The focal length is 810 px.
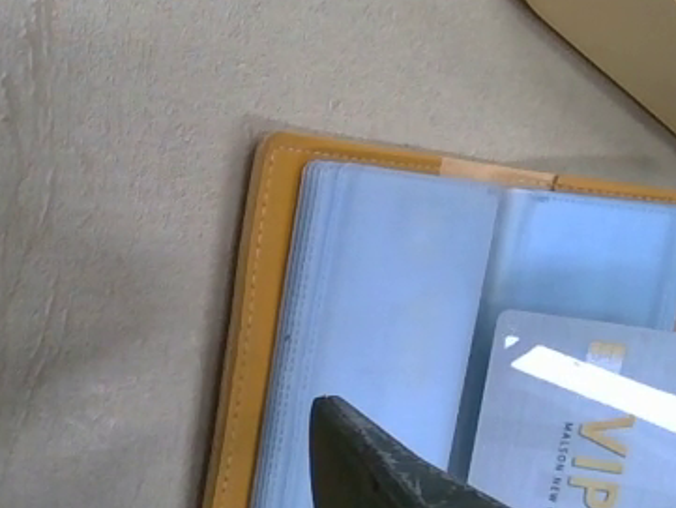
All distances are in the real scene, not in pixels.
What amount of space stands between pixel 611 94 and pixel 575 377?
91mm

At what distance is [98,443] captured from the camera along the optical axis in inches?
6.37

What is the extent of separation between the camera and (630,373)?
21.8cm

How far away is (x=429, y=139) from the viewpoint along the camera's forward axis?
21.2cm

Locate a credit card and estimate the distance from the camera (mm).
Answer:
(598, 430), 220 mm

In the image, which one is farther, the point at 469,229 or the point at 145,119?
the point at 469,229

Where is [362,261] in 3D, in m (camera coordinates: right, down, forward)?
(0.005, 0.002, 0.186)

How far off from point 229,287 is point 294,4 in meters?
0.063

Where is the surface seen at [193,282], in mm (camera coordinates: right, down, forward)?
(-31, 6, 171)

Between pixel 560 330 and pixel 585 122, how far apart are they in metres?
0.068

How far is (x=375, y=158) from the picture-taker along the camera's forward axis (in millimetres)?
194

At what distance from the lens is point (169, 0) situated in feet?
0.513

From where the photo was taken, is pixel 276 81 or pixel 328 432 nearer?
pixel 328 432

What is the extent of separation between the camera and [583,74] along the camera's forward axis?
249 millimetres

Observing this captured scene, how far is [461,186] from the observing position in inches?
8.05

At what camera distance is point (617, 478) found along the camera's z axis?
0.720 ft

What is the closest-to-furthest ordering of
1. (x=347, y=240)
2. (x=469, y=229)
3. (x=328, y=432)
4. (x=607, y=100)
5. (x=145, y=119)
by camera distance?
(x=328, y=432) → (x=145, y=119) → (x=347, y=240) → (x=469, y=229) → (x=607, y=100)

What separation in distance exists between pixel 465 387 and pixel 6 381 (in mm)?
123
